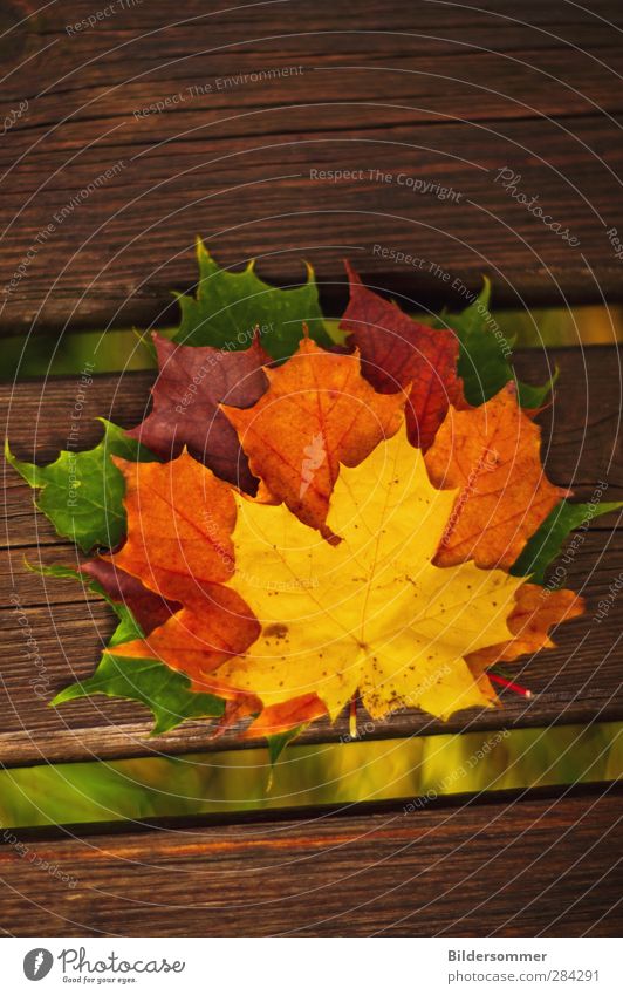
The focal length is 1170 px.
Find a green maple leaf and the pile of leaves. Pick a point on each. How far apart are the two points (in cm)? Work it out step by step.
Green maple leaf: at (136, 672), depth ~ 57.4 cm
Pile of leaves: at (316, 515), depth ~ 53.4 cm
Gap in the image plane ~ 11.8 cm
Depth gap = 57.4 - 53.4 = 4.0 cm
Distance = sqrt(gap in the image plane**2 + depth gap**2) = sqrt(11.8**2 + 4.0**2) = 12.5 cm
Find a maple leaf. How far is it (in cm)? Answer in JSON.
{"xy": [363, 598], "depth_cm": 52.9}
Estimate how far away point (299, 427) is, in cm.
53.2
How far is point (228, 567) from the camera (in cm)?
53.7
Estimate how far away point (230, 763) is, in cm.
60.4
